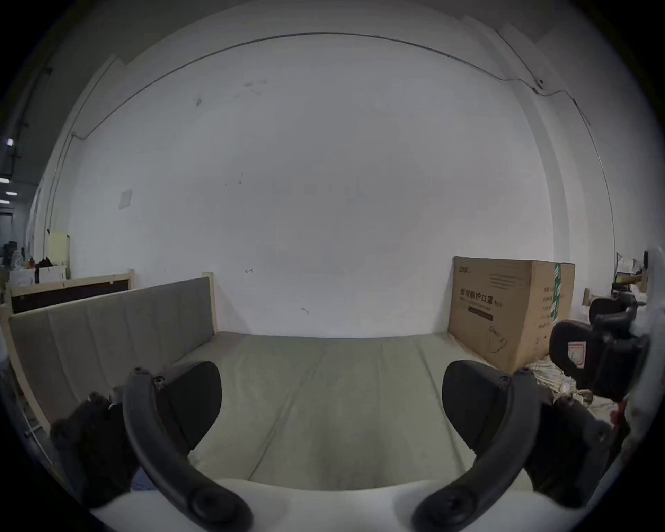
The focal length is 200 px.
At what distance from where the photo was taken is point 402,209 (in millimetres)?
1068

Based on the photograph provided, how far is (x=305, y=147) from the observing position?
1048 mm

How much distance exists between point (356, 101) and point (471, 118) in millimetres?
945

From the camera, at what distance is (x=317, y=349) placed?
941 millimetres

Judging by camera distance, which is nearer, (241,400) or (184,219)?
(241,400)

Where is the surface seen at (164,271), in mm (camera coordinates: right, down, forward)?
(-1227, 29, 1096)

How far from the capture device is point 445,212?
1.067 m

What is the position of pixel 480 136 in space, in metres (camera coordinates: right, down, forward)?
(1.142, -1.009, 1.017)

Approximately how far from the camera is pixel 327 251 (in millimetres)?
1086

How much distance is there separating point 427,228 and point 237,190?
1.177 m

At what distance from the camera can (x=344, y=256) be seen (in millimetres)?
1087

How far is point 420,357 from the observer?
0.821 m

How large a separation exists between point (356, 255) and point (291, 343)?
60.4cm

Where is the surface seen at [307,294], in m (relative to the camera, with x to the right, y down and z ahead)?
(-0.144, 0.158, 1.102)

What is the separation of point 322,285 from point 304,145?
2.793 feet

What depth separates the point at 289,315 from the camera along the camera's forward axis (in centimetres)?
111.0

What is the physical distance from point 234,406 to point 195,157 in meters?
1.526

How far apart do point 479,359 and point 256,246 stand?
4.385ft

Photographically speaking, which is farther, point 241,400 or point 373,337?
point 373,337

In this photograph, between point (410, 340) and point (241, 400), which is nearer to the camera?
point (241, 400)

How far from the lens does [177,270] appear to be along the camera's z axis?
1096mm
